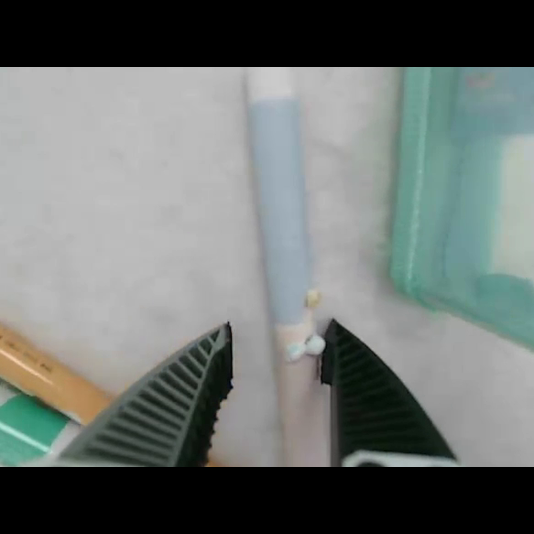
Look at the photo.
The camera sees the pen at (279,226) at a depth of 11.6 cm.
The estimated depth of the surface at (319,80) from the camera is 10.9 cm.
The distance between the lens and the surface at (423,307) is 12.7 cm.
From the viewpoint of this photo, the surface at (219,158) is 11.7 cm away.
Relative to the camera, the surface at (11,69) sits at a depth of 11.1 cm.
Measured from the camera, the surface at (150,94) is 11.2 cm away.
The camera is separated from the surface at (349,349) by 11.9 cm.
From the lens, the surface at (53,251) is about 12.6 cm away.
